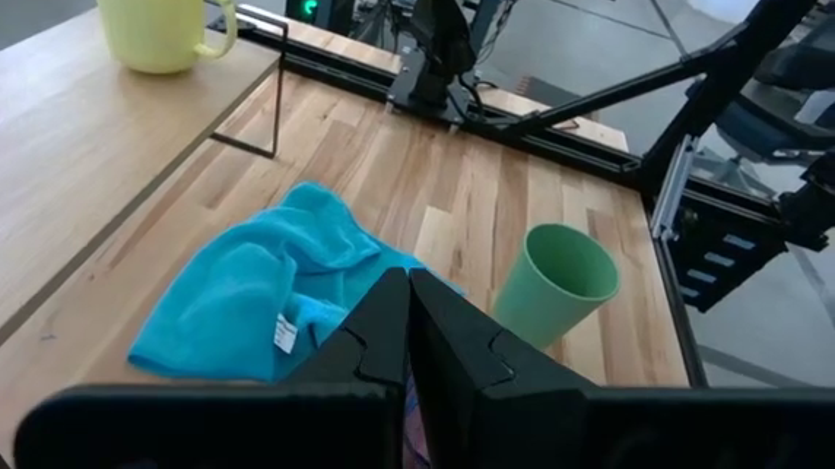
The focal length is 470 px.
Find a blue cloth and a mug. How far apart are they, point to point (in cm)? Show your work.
Blue cloth: pixel (295, 263), depth: about 41.8 cm
Mug: pixel (567, 256), depth: about 44.7 cm
Gap across the image: about 25.3 cm
Depth gap = 44.7 - 41.8 = 2.9 cm
Total distance = sqrt(gap across the image^2 + depth gap^2) = sqrt(25.3^2 + 2.9^2) = 25.5 cm
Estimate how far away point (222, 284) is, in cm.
42.6
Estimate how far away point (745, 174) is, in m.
2.358
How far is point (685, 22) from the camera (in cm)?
398.7
